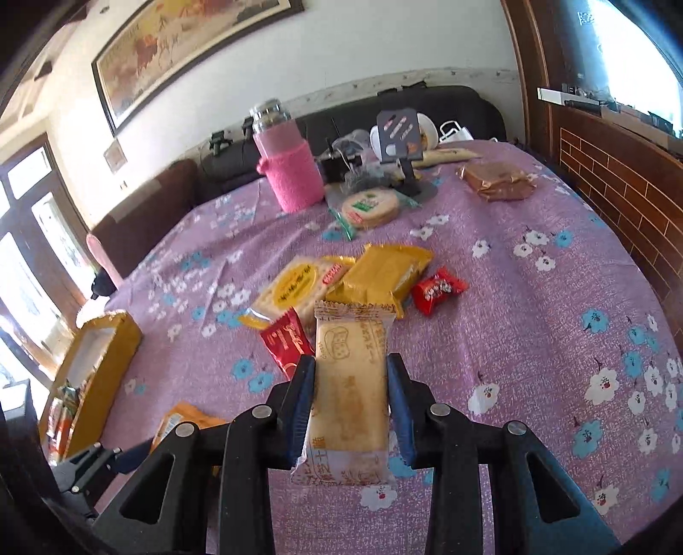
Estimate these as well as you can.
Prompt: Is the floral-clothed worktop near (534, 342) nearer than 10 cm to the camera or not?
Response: Nope

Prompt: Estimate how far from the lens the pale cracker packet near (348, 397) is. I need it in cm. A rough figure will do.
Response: 11 cm

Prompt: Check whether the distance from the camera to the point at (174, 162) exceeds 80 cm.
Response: Yep

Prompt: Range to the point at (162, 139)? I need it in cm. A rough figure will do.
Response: 138 cm

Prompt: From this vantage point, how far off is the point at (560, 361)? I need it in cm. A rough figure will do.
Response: 12 cm

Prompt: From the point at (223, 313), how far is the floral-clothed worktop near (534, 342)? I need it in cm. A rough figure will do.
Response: 28 cm

